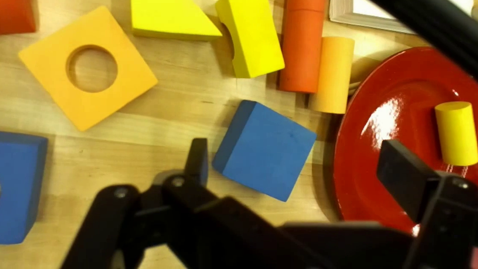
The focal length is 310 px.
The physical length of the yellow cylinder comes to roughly 8.4 centimeters.
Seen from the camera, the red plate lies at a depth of 38.6 centimeters.
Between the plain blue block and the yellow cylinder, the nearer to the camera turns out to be the plain blue block.
